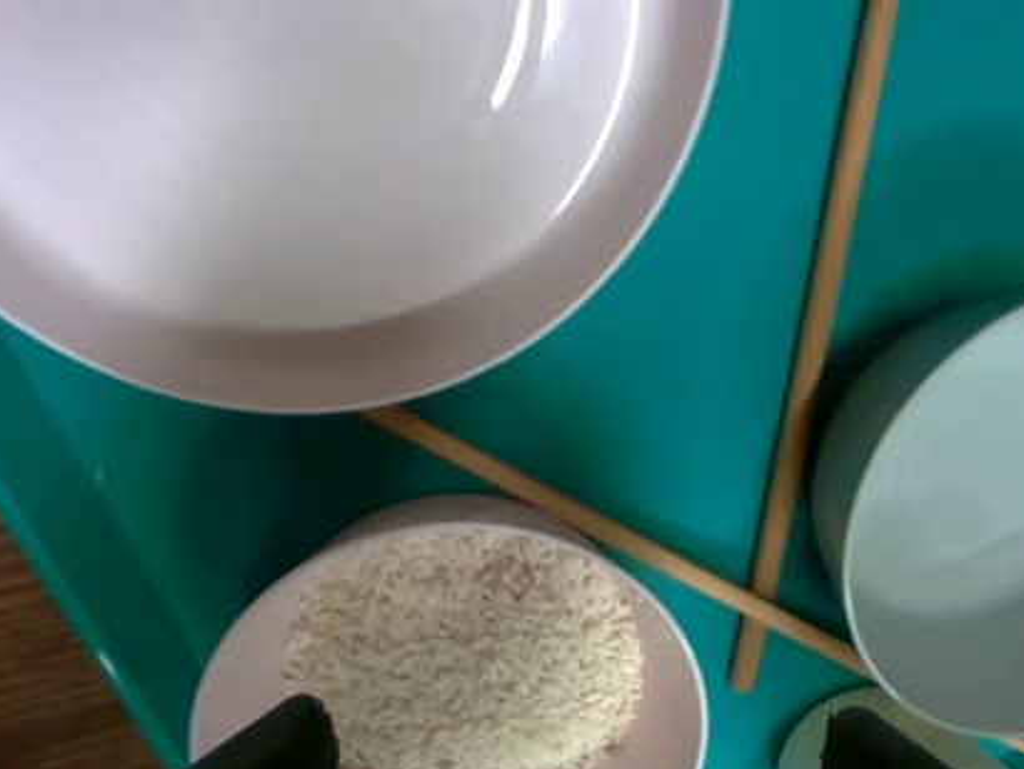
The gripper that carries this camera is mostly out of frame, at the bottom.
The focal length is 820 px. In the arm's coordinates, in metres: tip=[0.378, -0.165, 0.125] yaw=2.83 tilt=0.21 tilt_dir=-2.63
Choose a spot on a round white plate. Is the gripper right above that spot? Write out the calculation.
Round white plate: at (288, 200)
Going straight down, the gripper lands at: (512, 436)
Offset right in the picture ~ -0.050 m
Offset up in the picture ~ 0.060 m
Picture right, in the arm's axes = (cos(yaw), sin(yaw)) = (cos(2.83), sin(2.83)) = (-0.952, 0.307)
Picture up, in the arm's axes = (-sin(yaw), cos(yaw)) = (-0.307, -0.952)
Move = offset right * picture right + offset up * picture up = -0.050 * (-0.952, 0.307) + 0.060 * (-0.307, -0.952) = (0.029, -0.072) m
New position = tip + move = (0.378, -0.165) + (0.029, -0.072) = (0.407, -0.237) m
Distance to move = sqrt(0.029**2 + (-0.072)**2) = 0.078 m
Lined up (within 0.02 m)? 0.078 >= 0.02, so no
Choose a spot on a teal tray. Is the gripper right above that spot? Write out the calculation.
Teal tray: at (166, 498)
Going straight down, the gripper lands at: (512, 436)
Offset right in the picture ~ -0.089 m
Offset up in the picture ~ -0.014 m
Picture right, in the arm's axes = (cos(yaw), sin(yaw)) = (cos(2.83), sin(2.83)) = (-0.952, 0.307)
Picture up, in the arm's axes = (-sin(yaw), cos(yaw)) = (-0.307, -0.952)
Move = offset right * picture right + offset up * picture up = -0.089 * (-0.952, 0.307) + (-0.014) * (-0.307, -0.952) = (0.089, -0.014) m
New position = tip + move = (0.378, -0.165) + (0.089, -0.014) = (0.467, -0.179) m
Distance to move = sqrt(0.089**2 + (-0.014)**2) = 0.090 m
Lined up (within 0.02 m)? 0.090 >= 0.02, so no
